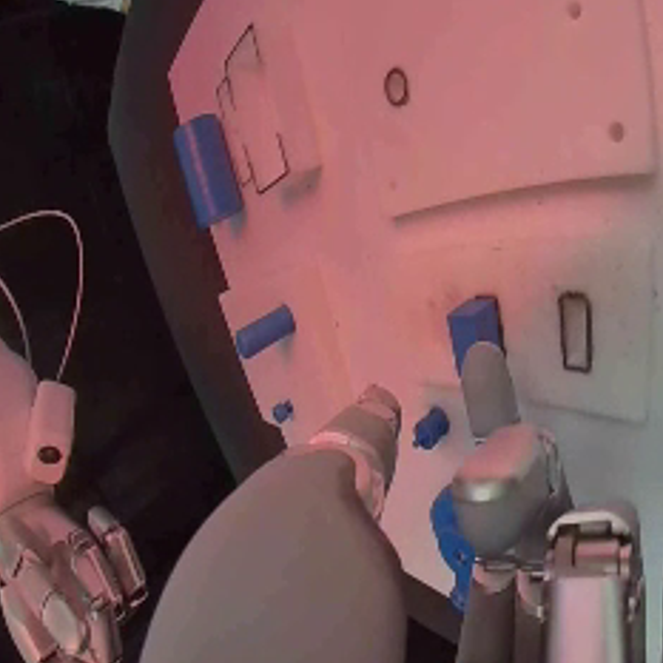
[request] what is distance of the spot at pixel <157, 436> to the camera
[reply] 114.7 centimetres
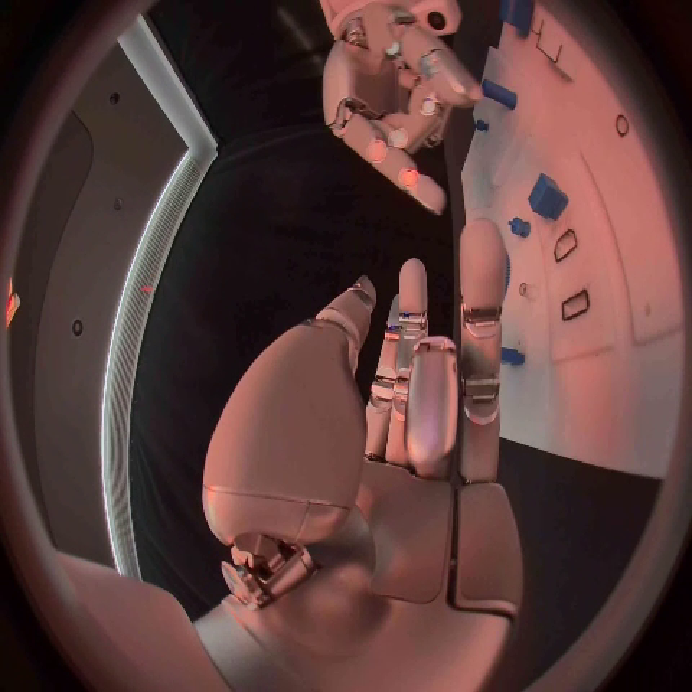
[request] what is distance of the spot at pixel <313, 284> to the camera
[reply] 65.9 centimetres
